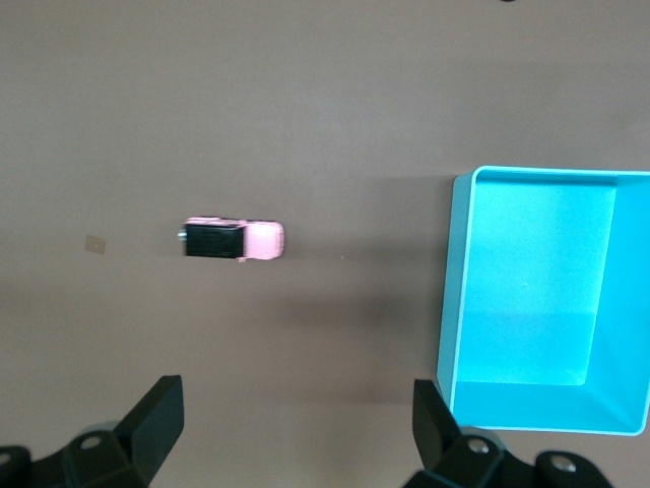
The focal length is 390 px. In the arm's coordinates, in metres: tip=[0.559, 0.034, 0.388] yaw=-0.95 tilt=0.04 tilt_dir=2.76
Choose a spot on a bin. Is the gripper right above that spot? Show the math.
Bin: pixel (452, 295)
Going straight down, the gripper lands at: (326, 249)
Gap right in the image ≈ 0.163 m
Gap up in the image ≈ -0.054 m
Image right, in the arm's axes = (cos(yaw), sin(yaw)) = (cos(-0.95), sin(-0.95)) = (0.582, -0.813)
Image up, in the arm's axes = (-sin(yaw), cos(yaw)) = (0.813, 0.582)
Move = gap right × image right + gap up × image up = 0.163 × (0.582, -0.813) + (-0.054) × (0.813, 0.582) = (0.051, -0.164) m
Target = tip + move = (0.559, 0.034) + (0.051, -0.164) = (0.610, -0.130) m
Distance to move = √(0.051² + (-0.164)²) = 0.172 m
Lined up (within 0.02 m)? 0.172 ≥ 0.02, so no
